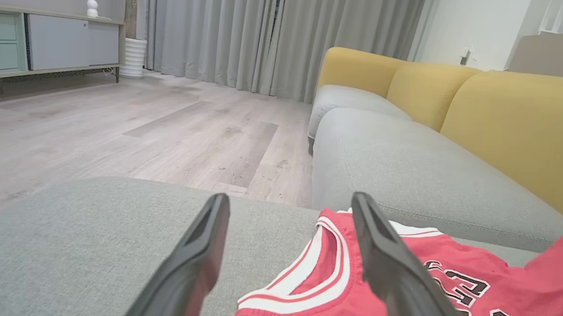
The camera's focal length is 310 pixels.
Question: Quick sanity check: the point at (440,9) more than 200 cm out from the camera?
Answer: yes

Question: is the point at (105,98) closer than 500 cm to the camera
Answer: yes

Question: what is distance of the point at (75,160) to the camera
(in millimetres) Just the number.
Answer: 1221

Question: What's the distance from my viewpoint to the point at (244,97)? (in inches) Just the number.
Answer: 125

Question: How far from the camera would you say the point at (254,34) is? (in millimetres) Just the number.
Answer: 3456

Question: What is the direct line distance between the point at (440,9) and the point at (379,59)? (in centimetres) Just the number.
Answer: 78

